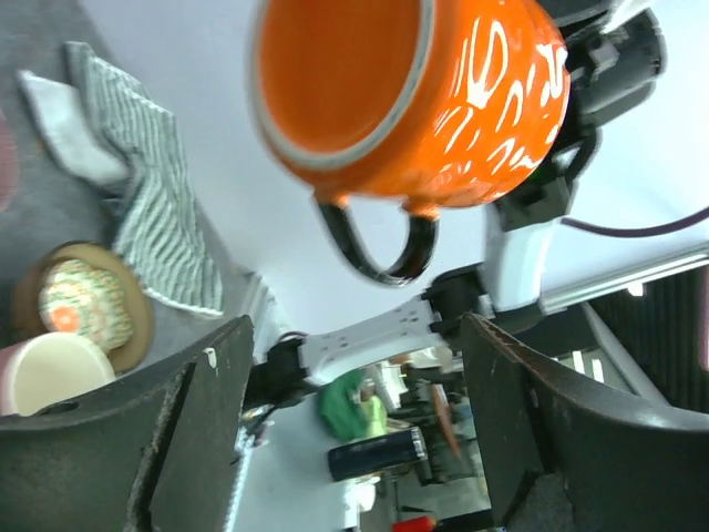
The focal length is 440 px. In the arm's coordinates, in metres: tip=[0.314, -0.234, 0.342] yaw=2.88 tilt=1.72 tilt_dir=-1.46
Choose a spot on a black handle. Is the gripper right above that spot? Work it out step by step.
Black handle: at (414, 259)
Spot straight below the gripper: left of the picture
Gap right in the picture: about 0.013 m
Gap up in the picture: about 0.050 m
Picture right, in the arm's axes = (cos(yaw), sin(yaw)) = (cos(2.88), sin(2.88)) = (-0.966, 0.259)
Picture up, in the arm's axes = (-sin(yaw), cos(yaw)) = (-0.259, -0.966)
Move = gap right * picture right + gap up * picture up = 0.013 * (-0.966, 0.259) + 0.050 * (-0.259, -0.966) = (-0.026, -0.045) m
Target = tip + move = (0.314, -0.234) + (-0.026, -0.045) = (0.288, -0.279) m
Length of the move = sqrt((-0.026)^2 + (-0.045)^2) = 0.052 m
Lined up (within 0.02 m)? 0.052 >= 0.02, so no
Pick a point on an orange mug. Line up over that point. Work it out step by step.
Orange mug: at (427, 104)
Spot straight below the gripper: left of the picture
Gap right in the picture: about -0.057 m (measured in the arm's xy plane; from this camera angle, the point appears right of the landing spot)
Gap up in the picture: about -0.005 m
Picture right, in the arm's axes = (cos(yaw), sin(yaw)) = (cos(2.88), sin(2.88)) = (-0.966, 0.259)
Picture up, in the arm's axes = (-sin(yaw), cos(yaw)) = (-0.259, -0.966)
Move = gap right * picture right + gap up * picture up = -0.057 * (-0.966, 0.259) + (-0.005) * (-0.259, -0.966) = (0.056, -0.010) m
Target = tip + move = (0.314, -0.234) + (0.056, -0.010) = (0.370, -0.244) m
Length of the move = sqrt(0.056^2 + (-0.010)^2) = 0.057 m
Lined up already (within 0.02 m)? 0.057 >= 0.02, so no
